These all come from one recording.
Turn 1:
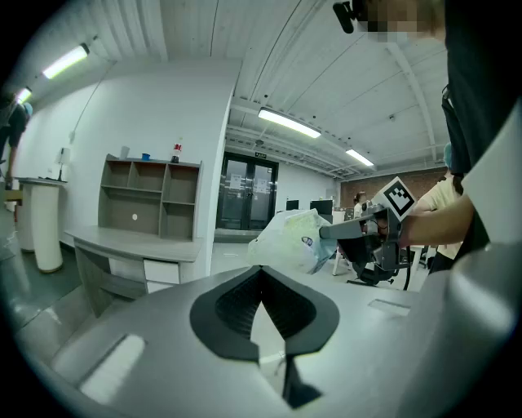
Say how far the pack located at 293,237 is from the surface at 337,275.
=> 2.30 m.
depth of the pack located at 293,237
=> 0.19 m.
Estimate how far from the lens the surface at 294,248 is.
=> 0.18 m.
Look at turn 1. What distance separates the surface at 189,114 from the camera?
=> 0.87 m.
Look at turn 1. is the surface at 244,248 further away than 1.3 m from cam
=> Yes.
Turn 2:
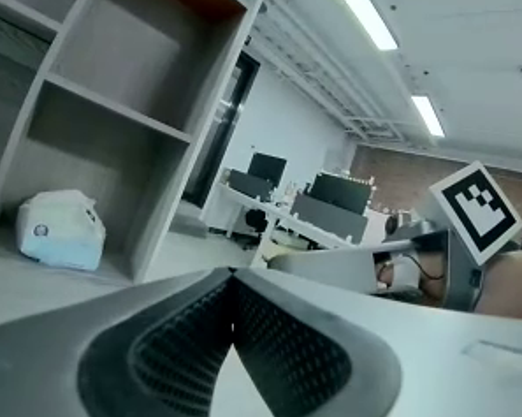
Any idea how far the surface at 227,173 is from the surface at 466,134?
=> 3.90 m.
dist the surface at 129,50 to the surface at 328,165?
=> 5.05 m.
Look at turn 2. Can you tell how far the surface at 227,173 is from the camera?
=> 3.63 m.
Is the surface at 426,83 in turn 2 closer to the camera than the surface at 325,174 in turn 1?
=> Yes.
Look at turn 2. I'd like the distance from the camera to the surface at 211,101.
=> 0.42 m.
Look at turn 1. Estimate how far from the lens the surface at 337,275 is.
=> 1.76 m.
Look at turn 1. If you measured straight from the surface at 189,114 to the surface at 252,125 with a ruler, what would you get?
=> 1.99 m.
